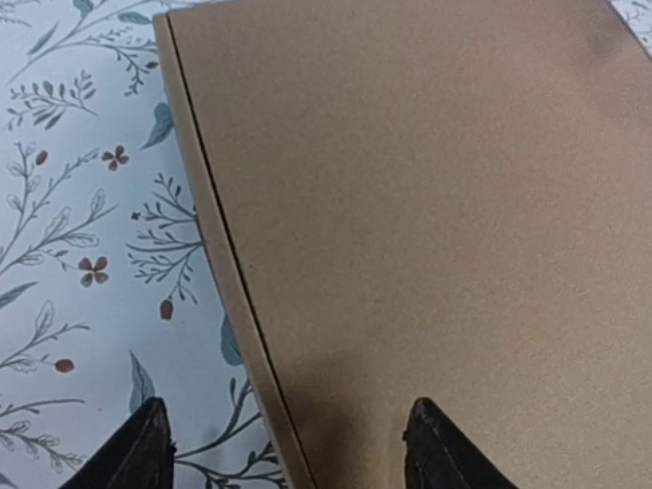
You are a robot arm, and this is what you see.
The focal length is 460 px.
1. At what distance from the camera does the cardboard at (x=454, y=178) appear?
roughly 5.7 inches
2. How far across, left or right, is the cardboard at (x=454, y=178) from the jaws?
right by 2.2 inches
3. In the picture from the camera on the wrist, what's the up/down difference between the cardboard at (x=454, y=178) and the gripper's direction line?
up by 1.1 inches
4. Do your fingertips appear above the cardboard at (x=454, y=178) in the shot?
no
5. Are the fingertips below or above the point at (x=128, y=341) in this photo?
below
